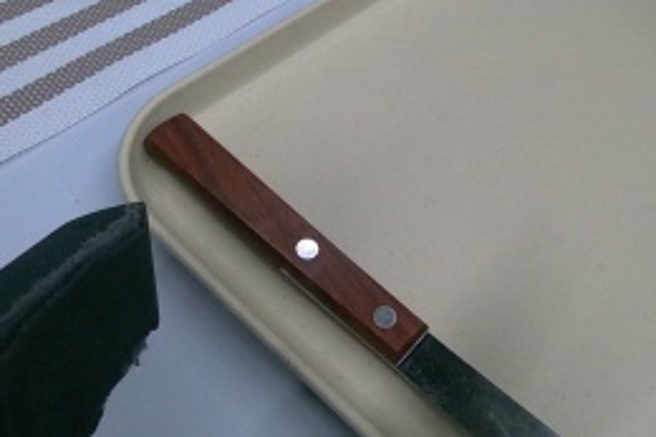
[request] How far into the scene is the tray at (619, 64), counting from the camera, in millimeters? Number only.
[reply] 224
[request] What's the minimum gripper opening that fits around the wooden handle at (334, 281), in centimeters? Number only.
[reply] 1.3
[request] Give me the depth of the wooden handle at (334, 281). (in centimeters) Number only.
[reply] 14.4
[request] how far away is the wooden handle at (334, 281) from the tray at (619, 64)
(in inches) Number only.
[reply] 6.2
